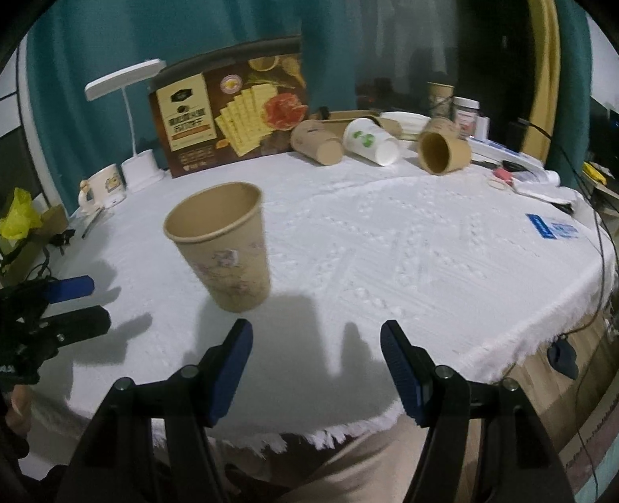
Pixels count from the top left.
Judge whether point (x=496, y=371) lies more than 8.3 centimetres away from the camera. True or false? true
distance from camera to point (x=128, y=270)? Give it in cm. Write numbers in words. twenty-five centimetres
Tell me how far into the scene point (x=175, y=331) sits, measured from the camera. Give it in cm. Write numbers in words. eighteen centimetres
